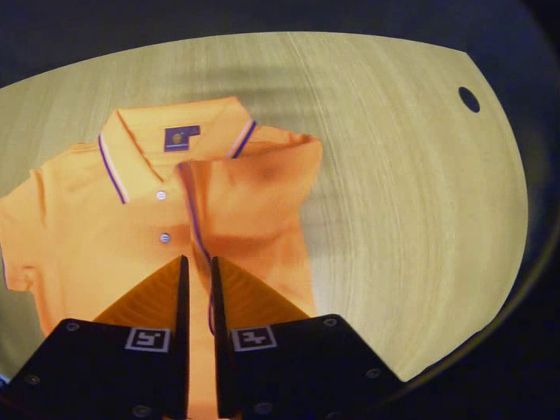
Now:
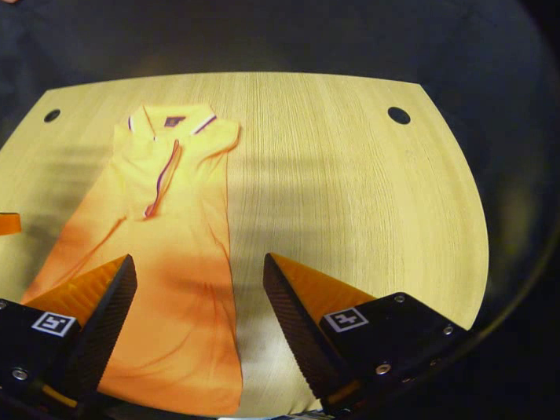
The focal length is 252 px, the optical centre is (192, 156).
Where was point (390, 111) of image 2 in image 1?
[461, 93]
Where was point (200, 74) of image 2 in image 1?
[197, 38]
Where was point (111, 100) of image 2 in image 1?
[63, 101]
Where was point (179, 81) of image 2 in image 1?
[165, 53]
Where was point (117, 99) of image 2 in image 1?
[71, 99]
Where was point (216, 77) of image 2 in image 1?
[225, 41]
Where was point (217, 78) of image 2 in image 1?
[227, 42]
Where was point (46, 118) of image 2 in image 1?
out of view
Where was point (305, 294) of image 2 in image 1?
on the gripper
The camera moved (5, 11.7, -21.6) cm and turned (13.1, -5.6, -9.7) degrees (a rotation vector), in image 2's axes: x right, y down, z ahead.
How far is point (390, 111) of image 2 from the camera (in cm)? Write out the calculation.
Same point in image 1: (461, 93)
Lens distortion: too large to triangulate
Estimated depth: about 39.6 cm
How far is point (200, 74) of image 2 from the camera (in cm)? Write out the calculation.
Same point in image 1: (197, 38)
Lens distortion: too large to triangulate
Estimated depth: about 59.2 cm
